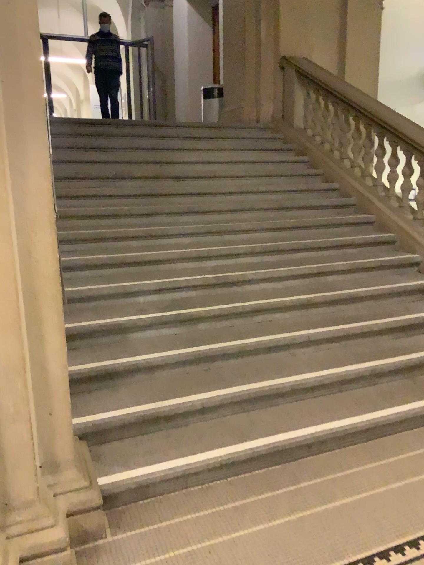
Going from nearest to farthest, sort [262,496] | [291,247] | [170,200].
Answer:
[262,496], [291,247], [170,200]

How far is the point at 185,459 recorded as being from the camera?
7.62 feet

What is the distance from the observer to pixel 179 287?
11.5 feet

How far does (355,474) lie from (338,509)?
0.31 meters

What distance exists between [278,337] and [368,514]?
4.23 feet

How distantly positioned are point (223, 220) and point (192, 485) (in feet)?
8.50

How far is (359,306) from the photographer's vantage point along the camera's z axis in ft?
12.0

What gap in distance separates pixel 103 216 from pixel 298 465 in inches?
103

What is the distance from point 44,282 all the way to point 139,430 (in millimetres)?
1144

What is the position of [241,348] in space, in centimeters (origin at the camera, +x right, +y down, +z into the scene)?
(19, 47, 306)

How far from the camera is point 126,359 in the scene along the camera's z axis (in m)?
2.86

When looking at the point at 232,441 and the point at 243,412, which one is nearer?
the point at 232,441

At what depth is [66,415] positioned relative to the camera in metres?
2.02

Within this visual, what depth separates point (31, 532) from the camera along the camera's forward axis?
1.77 m

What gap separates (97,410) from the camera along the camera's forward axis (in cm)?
251

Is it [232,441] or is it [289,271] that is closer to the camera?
[232,441]

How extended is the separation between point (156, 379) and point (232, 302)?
0.91m

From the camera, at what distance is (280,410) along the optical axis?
2744mm

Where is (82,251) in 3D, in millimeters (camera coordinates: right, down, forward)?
(-1006, -192, 3648)

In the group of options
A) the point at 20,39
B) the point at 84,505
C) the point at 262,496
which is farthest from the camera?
the point at 262,496

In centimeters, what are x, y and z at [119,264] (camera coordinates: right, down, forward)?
(-71, -9, 364)

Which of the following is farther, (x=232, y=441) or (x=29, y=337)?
(x=232, y=441)

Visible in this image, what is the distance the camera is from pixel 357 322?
3.48m
